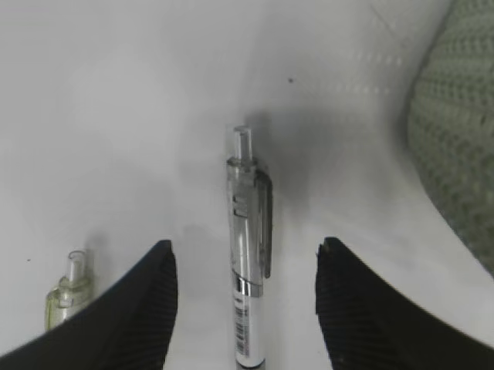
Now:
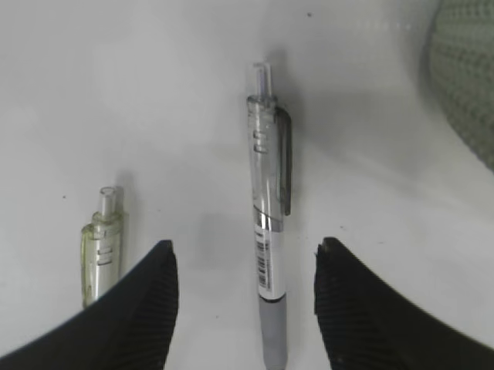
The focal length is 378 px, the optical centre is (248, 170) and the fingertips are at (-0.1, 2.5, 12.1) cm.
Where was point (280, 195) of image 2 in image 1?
[260, 258]
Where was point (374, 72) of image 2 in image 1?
[354, 135]
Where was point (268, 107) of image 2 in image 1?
[248, 171]
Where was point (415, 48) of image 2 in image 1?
[393, 111]
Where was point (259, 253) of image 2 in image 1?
[238, 319]
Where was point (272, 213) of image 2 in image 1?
[251, 277]
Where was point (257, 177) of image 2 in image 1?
[236, 242]
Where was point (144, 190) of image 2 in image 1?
[117, 254]
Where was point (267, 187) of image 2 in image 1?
[246, 251]
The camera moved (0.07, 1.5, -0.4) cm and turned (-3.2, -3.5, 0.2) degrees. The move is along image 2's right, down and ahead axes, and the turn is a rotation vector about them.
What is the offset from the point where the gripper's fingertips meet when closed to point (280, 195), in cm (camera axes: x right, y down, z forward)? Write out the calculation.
Match in image 1: (260, 258)
Lens distortion: small
Without the rotation = (260, 258) rotated by (3.2, 3.5, -0.2) degrees = (283, 236)
Parallax in y = 236 - 195 = 41 px
Pixels from centre = 236 - 170 = 66 px
Depth = (focal length × move down - pixels from centre × move ahead) / parallax = (378 × 1.5 - 66 × (-0.4)) / 41 = (567 - (-26.4)) / 41 = 593.4 / 41 = 14.5 cm
Right of the camera = (x - centre x) × depth / focal length = (280 - 248) × 14.5 / 378 = 1.2 cm
Down from the camera = (y - centre y) × depth / focal length = (195 - 170) × 14.5 / 378 = 1.0 cm
From the fingertips = (right, down, depth) - fingertips = (1.2, 1.0, 14.5) - (-0.1, 2.5, 12.1) = (1.3, -1.5, 2.4) cm
Between the fingers? no
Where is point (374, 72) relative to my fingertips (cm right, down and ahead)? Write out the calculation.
Match in image 1: (354, 135)
Lens distortion: small
Without the rotation = (354, 135) rotated by (3.2, 3.5, -0.2) degrees = (380, 112)
Parallax in y = 112 - 72 = 40 px
Pixels from centre = 112 - 170 = -58 px
Depth = (focal length × move down - pixels from centre × move ahead) / parallax = (378 × 1.5 - (-58) × (-0.4)) / 40 = (567 - 23.2) / 40 = 543.8 / 40 = 13.6 cm
Right of the camera = (x - centre x) × depth / focal length = (374 - 248) × 13.6 / 378 = 4.5 cm
Down from the camera = (y - centre y) × depth / focal length = (72 - 170) × 13.6 / 378 = -3.5 cm
From the fingertips = (right, down, depth) - fingertips = (4.5, -3.5, 13.6) - (-0.1, 2.5, 12.1) = (4.6, -6.0, 1.5) cm
Between the fingers? no
